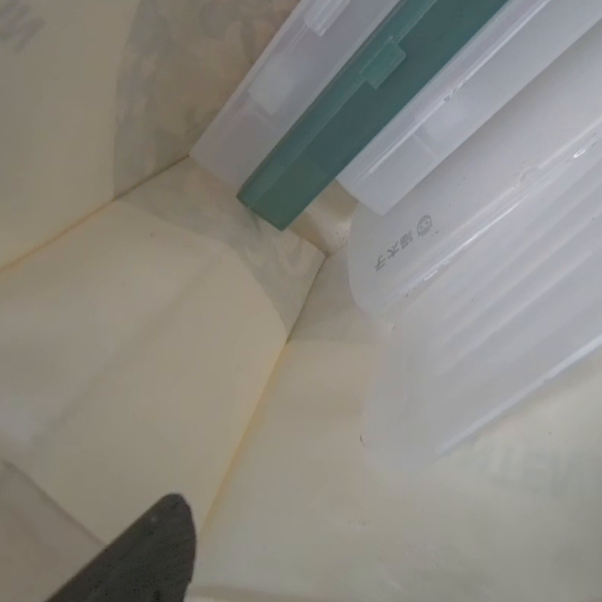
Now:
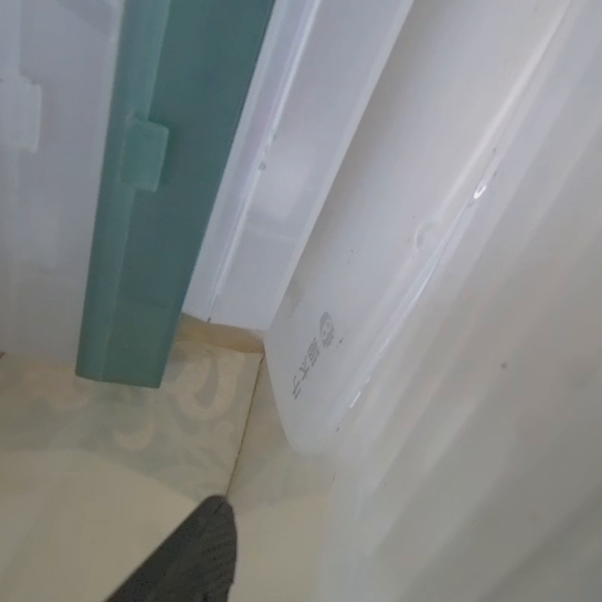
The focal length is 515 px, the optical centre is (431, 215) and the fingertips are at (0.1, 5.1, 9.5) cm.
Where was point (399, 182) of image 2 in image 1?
[518, 147]
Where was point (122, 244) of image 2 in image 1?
[330, 115]
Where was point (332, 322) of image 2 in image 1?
[431, 220]
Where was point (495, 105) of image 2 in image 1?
out of view
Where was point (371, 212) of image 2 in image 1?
[490, 161]
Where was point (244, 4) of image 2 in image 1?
[485, 4]
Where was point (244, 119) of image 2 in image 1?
[447, 67]
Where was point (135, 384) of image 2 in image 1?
[268, 221]
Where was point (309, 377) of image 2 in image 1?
[396, 256]
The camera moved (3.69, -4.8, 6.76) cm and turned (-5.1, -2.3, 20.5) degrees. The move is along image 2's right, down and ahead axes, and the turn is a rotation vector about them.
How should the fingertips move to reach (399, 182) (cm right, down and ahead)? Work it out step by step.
Match in image 1: (518, 147)
Lens distortion: small
With the camera's turn undone = (518, 147) rotated by (5.1, 2.3, -20.5) degrees = (502, 69)
Parallax in y = 69 - 182 = -113 px
Pixels from centre = 69 - 215 = -146 px
Depth = (focal length · move down - pixels from centre · move ahead) / parallax = (515 · (-4.8) - (-146) · 6.76) / (-113) = (-2472 - (-986.96)) / (-113) = -1485.04 / (-113) = 13.1 cm
Right of the camera = (x - centre x) · depth / focal length = (399 - 431) · 13.1 / 515 = -0.8 cm
Down from the camera = (y - centre y) · depth / focal length = (182 - 215) · 13.1 / 515 = -0.8 cm
Offset = (right, down, depth) - fingertips = (-0.8, -0.8, 13.1) - (0.1, 5.1, 9.5) = (-0.9, -5.9, 3.6) cm
Is that point where the fingertips would close? no
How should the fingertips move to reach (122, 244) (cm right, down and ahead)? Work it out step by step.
Match in image 1: (330, 115)
Lens distortion: small
With the camera's turn undone = (330, 115) rotated by (5.1, 2.3, -20.5) degrees = (312, 107)
Parallax in x = 312 - 122 = 190 px
Pixels from centre = 312 - 431 = -119 px
Depth = (focal length · move right - pixels from centre · move ahead) / parallax = (515 · 3.69 - (-119) · 6.76) / 190 = (1900.35 - (-804.44)) / 190 = 2704.79 / 190 = 14.2 cm
Right of the camera = (x - centre x) · depth / focal length = (122 - 431) · 14.2 / 515 = -8.5 cm
Down from the camera = (y - centre y) · depth / focal length = (244 - 215) · 14.2 / 515 = 0.8 cm
Offset = (right, down, depth) - fingertips = (-8.5, 0.8, 14.2) - (0.1, 5.1, 9.5) = (-8.6, -4.3, 4.7) cm
Is that point where the fingertips would close? no
